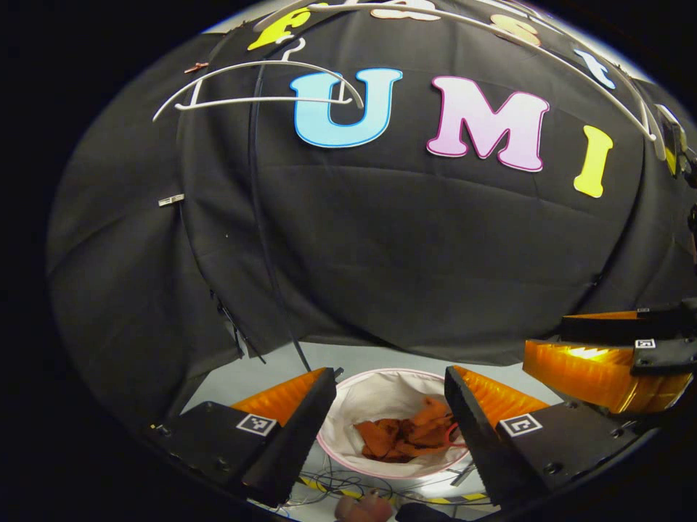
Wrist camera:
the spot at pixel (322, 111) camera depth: 19.9 inches.
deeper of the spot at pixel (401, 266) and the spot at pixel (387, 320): The spot at pixel (387, 320).
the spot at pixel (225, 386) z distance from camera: 34.4 inches.
